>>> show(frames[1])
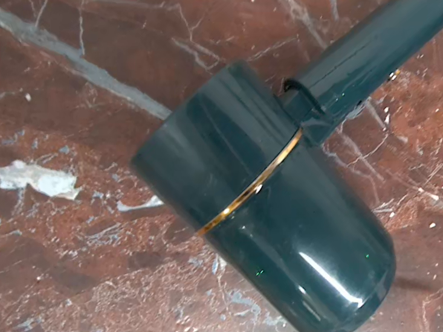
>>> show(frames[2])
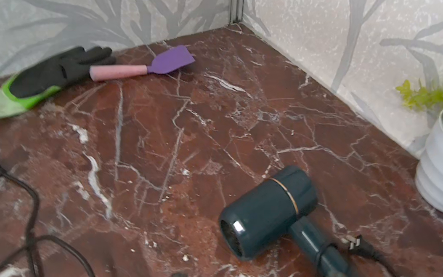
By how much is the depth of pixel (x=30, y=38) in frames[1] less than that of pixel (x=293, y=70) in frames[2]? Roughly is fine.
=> 419 millimetres
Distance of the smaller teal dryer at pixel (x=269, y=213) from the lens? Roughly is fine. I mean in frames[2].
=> approx. 335 millimetres
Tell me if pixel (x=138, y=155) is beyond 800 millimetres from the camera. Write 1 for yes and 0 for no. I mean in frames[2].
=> 0
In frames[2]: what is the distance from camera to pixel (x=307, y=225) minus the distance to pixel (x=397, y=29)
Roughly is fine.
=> approx. -118 millimetres
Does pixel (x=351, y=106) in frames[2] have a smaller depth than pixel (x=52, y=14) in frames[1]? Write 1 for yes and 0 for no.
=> 0
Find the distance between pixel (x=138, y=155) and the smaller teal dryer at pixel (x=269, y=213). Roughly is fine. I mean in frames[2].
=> approx. 233 millimetres
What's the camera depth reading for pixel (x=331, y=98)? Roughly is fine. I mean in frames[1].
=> approx. 192 millimetres
